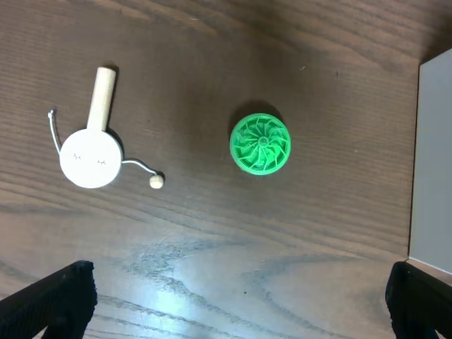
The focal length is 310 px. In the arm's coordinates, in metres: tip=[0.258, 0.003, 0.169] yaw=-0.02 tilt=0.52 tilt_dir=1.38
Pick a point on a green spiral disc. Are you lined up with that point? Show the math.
Green spiral disc: at (260, 137)
Going straight down, the gripper lands at: (216, 219)
Error right in the image ≈ 0.035 m
Error up in the image ≈ 0.070 m
Image right, in the arm's axes = (cos(yaw), sin(yaw)) = (cos(-0.02), sin(-0.02)) = (1.000, -0.020)
Image up, in the arm's axes = (-sin(yaw), cos(yaw)) = (0.020, 1.000)
Move = error right · image right + error up · image up = 0.035 · (1.000, -0.020) + 0.070 · (0.020, 1.000) = (0.036, 0.069) m
Goal = tip + move = (0.258, 0.003) + (0.036, 0.069) = (0.294, 0.072) m
Length of the move = √(0.036² + 0.069²) = 0.078 m
Lined up (within 0.02 m)? 0.078 ≥ 0.02, so no
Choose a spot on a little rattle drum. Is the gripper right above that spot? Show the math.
Little rattle drum: at (90, 153)
Going straight down, the gripper lands at: (216, 219)
Error right in the image ≈ -0.107 m
Error up in the image ≈ 0.056 m
Image right, in the arm's axes = (cos(yaw), sin(yaw)) = (cos(-0.02), sin(-0.02)) = (1.000, -0.020)
Image up, in the arm's axes = (-sin(yaw), cos(yaw)) = (0.020, 1.000)
Move = error right · image right + error up · image up = -0.107 · (1.000, -0.020) + 0.056 · (0.020, 1.000) = (-0.106, 0.058) m
Goal = tip + move = (0.258, 0.003) + (-0.106, 0.058) = (0.152, 0.061) m
Length of the move = √((-0.106)² + 0.058²) = 0.121 m
Lined up (within 0.02 m)? 0.121 ≥ 0.02, so no
